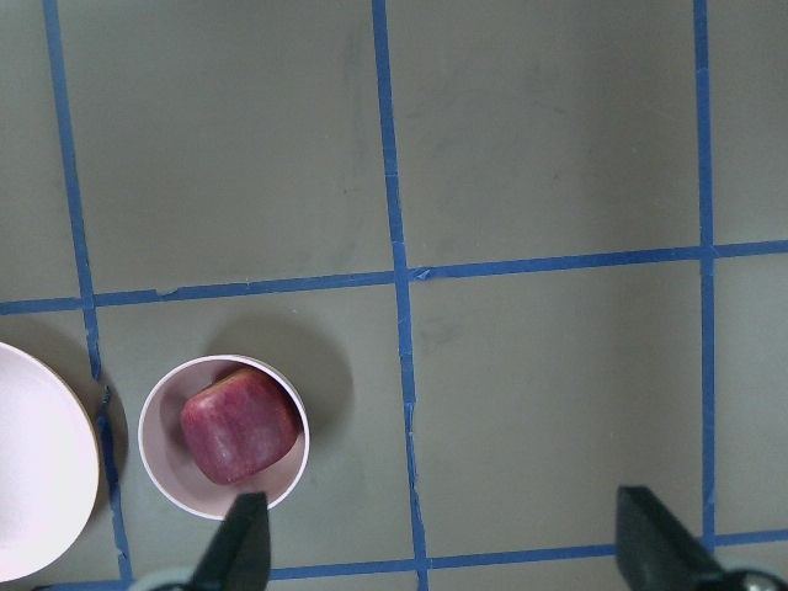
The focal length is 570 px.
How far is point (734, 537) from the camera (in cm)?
46.3
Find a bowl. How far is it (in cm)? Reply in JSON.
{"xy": [158, 458], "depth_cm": 40.6}
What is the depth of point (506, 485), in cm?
45.7
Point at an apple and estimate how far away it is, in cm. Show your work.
Location: (243, 427)
Opposite edges: (191, 455), (288, 397)
Span in pixels = √((288 - 191)² + (455 - 397)²) = 113 px
Physical span ≈ 7.5 cm
Distance = focal length × physical span / span in pixels = 570 × 7.5 / 113 = 37.8 cm
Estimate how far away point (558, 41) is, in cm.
41.9
